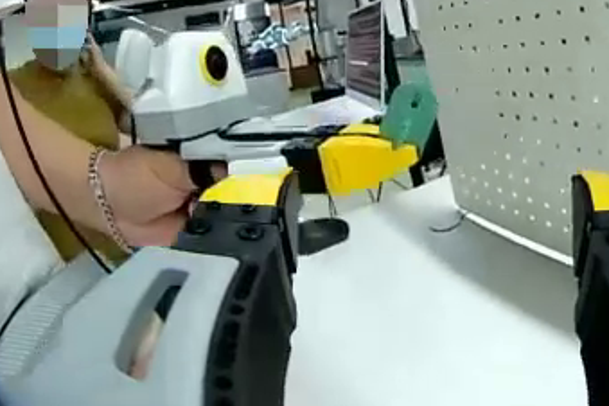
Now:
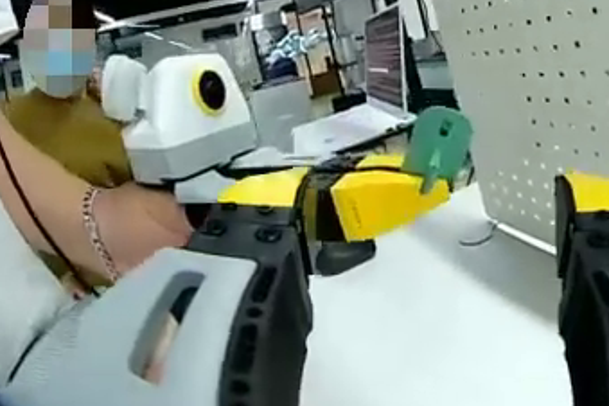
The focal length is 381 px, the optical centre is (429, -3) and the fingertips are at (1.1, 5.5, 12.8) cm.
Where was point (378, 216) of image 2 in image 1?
[355, 174]
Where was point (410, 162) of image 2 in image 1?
[385, 129]
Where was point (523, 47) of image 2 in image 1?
[494, 45]
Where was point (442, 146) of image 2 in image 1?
[413, 116]
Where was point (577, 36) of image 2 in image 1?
[545, 37]
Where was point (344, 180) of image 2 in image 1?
[329, 141]
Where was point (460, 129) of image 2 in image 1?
[427, 101]
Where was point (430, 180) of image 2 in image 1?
[400, 141]
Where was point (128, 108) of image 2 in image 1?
[139, 77]
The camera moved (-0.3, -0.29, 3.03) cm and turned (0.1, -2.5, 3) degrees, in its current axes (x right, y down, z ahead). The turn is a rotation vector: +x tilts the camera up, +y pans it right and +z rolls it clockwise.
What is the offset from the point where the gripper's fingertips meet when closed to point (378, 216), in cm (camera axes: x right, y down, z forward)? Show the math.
In image 1: (355, 174)
Lens distortion: too large to triangulate
Depth ≈ 13.7 cm
Right of the camera ≈ -2.1 cm
Down from the camera ≈ 9.0 cm
Offset = (right, down, depth) − fingertips = (-2.1, 9.0, 13.7) − (1.1, 5.5, 12.8) = (-3.2, 3.5, 0.9) cm
Would the fingertips close on that exact spot? no
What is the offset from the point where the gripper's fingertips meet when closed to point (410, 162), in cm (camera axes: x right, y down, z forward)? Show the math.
In image 1: (385, 129)
Lens distortion: too large to triangulate
Depth ≈ 15.5 cm
Right of the camera ≈ -0.8 cm
Down from the camera ≈ 7.2 cm
Offset = (right, down, depth) − fingertips = (-0.8, 7.2, 15.5) − (1.1, 5.5, 12.8) = (-1.9, 1.7, 2.7) cm
Would the fingertips close on that exact spot? no
